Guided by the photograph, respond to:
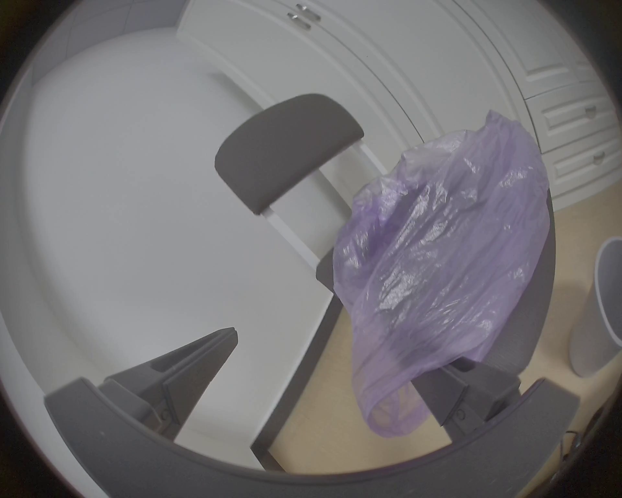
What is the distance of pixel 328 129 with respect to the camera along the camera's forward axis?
36.9 cm

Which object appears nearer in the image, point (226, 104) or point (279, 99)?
point (279, 99)

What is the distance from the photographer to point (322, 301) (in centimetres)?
77.8

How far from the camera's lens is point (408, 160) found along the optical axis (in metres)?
0.246

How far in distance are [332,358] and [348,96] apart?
3.269ft

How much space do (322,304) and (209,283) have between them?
1.635 ft

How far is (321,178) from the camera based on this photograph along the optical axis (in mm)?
1007

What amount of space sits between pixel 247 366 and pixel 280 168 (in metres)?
0.632

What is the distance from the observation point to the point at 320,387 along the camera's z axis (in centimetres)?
55.9

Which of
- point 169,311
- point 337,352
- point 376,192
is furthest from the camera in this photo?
point 337,352

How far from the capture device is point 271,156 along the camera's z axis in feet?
1.109

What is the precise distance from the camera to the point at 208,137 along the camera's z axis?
621mm

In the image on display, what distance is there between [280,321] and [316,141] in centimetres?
62.0

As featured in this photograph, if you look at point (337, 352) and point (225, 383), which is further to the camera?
point (337, 352)

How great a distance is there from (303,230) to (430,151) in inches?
25.66

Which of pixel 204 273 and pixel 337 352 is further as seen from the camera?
pixel 337 352

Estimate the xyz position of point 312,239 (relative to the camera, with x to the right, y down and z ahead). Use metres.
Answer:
(0.010, -0.053, 0.839)

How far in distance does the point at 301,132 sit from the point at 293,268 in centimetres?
52.7

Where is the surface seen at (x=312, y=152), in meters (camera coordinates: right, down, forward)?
(0.005, -0.229, 0.362)

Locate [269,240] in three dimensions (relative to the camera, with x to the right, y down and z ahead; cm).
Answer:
(-17.5, -4.2, 69.6)

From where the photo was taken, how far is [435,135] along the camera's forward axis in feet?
1.277

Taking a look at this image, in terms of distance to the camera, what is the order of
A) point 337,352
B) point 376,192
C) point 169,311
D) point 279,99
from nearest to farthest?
1. point 376,192
2. point 169,311
3. point 279,99
4. point 337,352

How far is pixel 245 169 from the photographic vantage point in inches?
12.84
